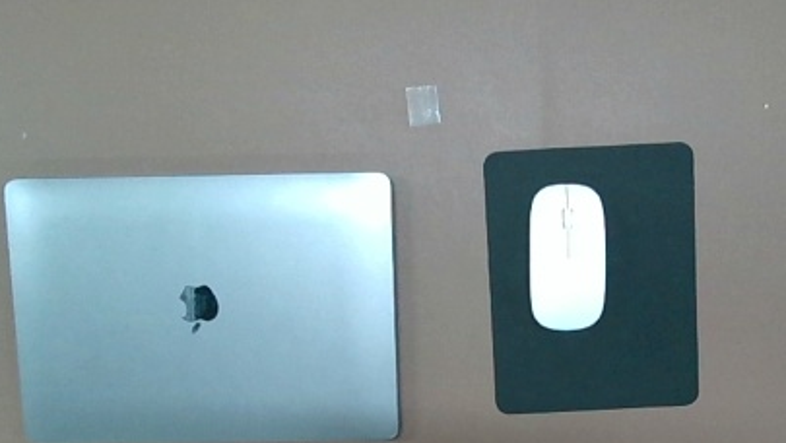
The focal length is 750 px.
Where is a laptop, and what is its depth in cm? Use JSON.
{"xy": [193, 307], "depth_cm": 58.9}
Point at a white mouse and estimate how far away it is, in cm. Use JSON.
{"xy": [567, 210], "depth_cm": 58.8}
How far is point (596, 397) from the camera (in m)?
0.605
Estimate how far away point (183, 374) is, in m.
0.596
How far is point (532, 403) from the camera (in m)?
0.606
